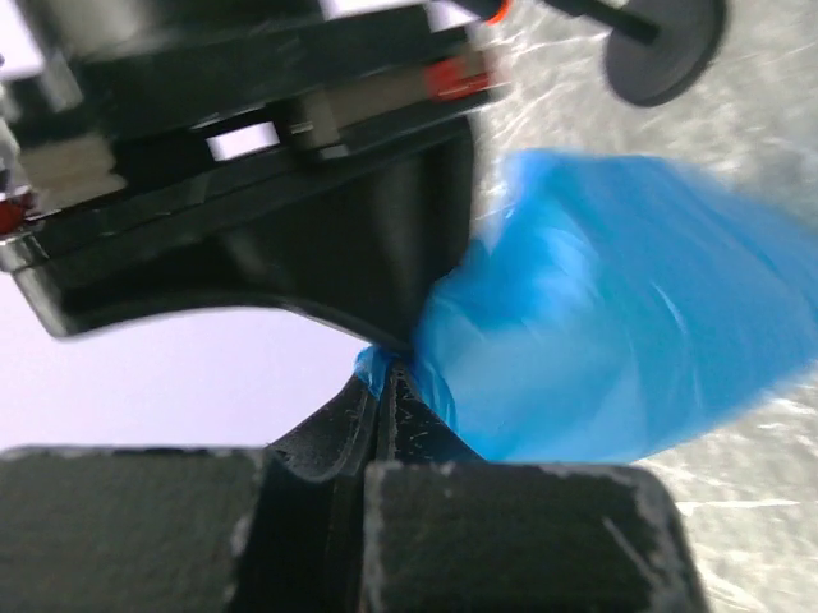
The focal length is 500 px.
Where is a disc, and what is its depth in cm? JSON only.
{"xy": [648, 75], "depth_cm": 43.5}
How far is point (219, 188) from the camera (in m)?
0.084
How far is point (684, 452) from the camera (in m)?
0.417
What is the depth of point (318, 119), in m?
0.088
